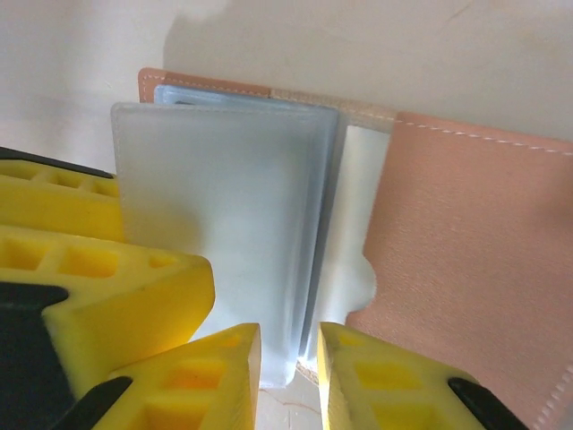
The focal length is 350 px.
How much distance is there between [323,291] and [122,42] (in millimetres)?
127

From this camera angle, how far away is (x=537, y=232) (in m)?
0.082

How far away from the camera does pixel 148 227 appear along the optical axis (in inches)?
3.93

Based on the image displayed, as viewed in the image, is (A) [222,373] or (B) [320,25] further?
(B) [320,25]

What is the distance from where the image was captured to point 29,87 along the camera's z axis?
0.186m

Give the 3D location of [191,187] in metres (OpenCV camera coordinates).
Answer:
(-0.026, -0.008, 0.097)

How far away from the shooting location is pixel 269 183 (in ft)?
0.323

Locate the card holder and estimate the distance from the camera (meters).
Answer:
(483,233), 0.088 meters

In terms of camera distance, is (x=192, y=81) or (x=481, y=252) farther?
(x=192, y=81)

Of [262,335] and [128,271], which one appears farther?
[262,335]

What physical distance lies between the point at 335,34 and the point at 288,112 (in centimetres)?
2.8

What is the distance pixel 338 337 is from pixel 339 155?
0.172 feet

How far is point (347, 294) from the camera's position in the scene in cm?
11.2

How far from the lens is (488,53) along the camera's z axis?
82 millimetres

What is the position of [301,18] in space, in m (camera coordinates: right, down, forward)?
(0.005, -0.058, 0.103)

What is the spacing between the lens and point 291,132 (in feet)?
0.308

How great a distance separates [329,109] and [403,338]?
7.0 centimetres

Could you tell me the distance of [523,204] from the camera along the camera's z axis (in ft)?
0.271
